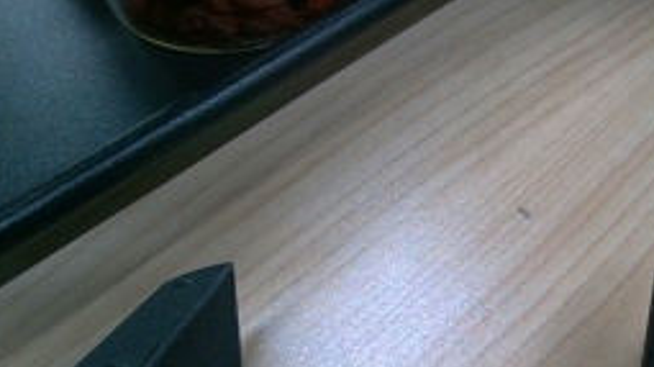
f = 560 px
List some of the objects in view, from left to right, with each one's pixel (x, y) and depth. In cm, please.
dried red berry: [198, 24], 12.5 cm
dried red berry: [283, 16], 12.3 cm

